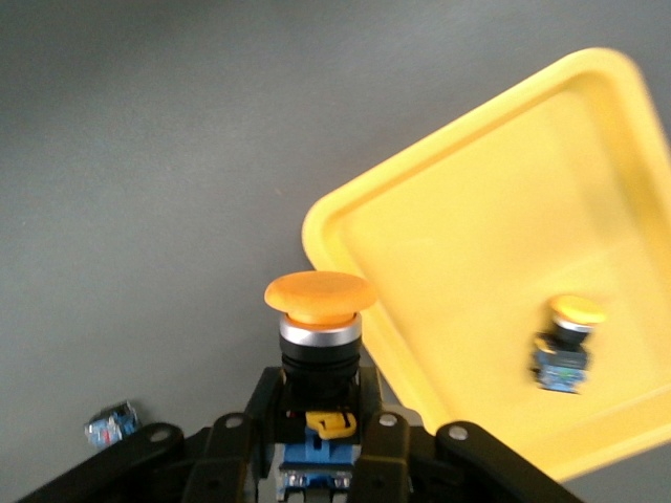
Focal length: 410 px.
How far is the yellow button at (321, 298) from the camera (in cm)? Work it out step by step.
Actual size ≈ 3.9 cm
Edges: (265, 298), (375, 298)
Size in the image = 375 - 265 = 110 px
Distance from the camera = focal length * actual size / size in the image = 410 * 3.9 / 110 = 14.5 cm
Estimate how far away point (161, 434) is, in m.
0.109
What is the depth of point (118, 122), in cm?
33.9
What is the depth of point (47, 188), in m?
0.360
